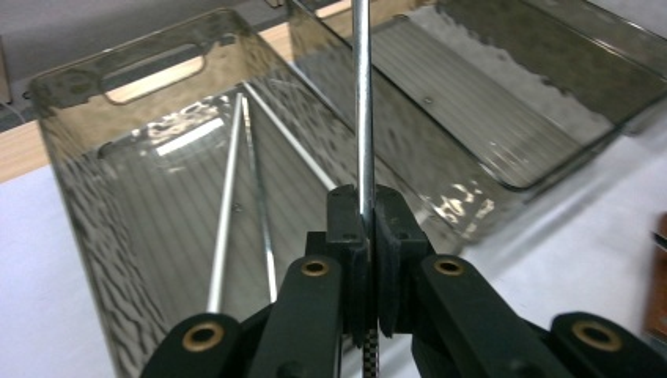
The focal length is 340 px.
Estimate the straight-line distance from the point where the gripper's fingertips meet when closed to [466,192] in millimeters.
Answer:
118

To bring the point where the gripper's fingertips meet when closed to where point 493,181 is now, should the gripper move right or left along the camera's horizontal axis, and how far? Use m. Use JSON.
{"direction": "right", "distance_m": 0.076}

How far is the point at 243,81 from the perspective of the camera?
0.328 metres

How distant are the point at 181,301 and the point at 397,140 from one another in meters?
0.183

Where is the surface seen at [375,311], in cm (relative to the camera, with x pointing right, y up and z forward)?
(1.1, -3.2, 8.9)

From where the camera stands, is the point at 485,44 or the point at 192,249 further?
the point at 485,44

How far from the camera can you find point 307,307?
0.060m

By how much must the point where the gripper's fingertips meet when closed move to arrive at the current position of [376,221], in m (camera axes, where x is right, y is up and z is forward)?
(0.001, -0.002, -0.020)

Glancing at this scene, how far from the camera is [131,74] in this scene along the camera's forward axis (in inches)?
10.92

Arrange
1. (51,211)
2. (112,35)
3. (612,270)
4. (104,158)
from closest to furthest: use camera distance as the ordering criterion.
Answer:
(612,270)
(51,211)
(104,158)
(112,35)

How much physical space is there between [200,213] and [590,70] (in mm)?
312

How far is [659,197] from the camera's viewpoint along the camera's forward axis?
0.847 ft

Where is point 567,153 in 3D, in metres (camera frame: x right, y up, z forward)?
(0.196, 0.029, 0.281)

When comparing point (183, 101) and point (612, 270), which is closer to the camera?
point (612, 270)

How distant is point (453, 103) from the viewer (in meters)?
0.315

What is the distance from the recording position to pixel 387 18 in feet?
1.265

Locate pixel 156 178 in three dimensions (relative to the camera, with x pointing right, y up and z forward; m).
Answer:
(-0.142, 0.008, 0.275)

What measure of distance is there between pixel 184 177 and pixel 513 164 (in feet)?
0.877

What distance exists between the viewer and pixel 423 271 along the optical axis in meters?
0.070

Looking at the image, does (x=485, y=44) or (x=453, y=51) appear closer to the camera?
(x=485, y=44)

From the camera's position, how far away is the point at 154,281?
22.8cm

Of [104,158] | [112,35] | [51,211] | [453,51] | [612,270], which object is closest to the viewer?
[612,270]

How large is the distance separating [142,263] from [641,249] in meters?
0.347

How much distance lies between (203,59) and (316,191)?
0.158 m

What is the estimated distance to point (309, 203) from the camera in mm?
259

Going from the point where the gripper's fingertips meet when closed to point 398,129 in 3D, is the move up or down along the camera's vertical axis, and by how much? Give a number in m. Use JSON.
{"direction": "up", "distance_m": 0.048}

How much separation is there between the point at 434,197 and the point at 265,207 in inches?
4.91
